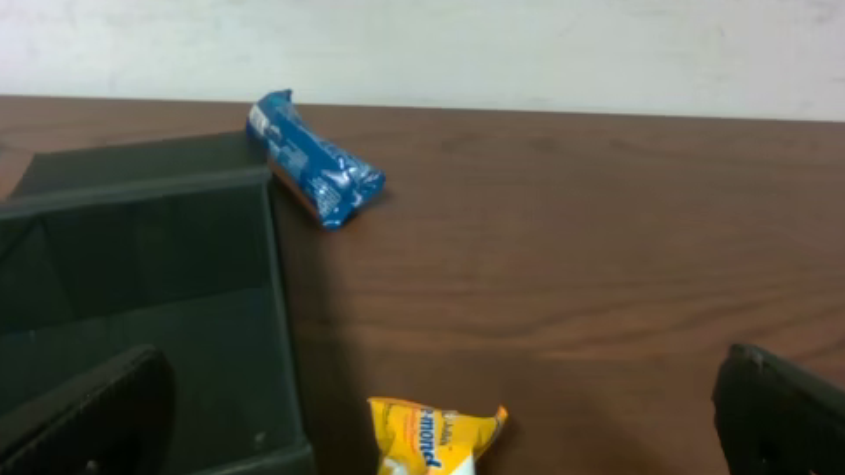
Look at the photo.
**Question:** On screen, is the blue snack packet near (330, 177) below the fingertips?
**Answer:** no

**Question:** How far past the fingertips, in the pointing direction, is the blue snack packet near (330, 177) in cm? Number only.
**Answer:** 31.4

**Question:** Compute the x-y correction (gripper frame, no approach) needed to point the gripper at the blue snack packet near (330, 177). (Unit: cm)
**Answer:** 8.1 left, 10.2 down

